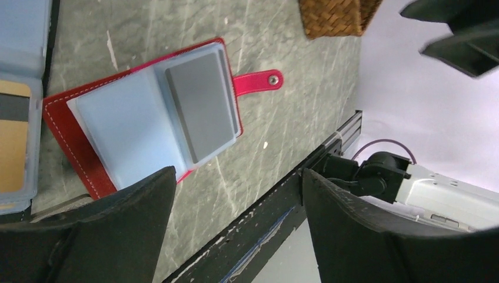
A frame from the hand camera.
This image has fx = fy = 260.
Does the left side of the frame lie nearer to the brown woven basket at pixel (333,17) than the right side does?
No

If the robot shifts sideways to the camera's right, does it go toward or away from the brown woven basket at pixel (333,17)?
Toward

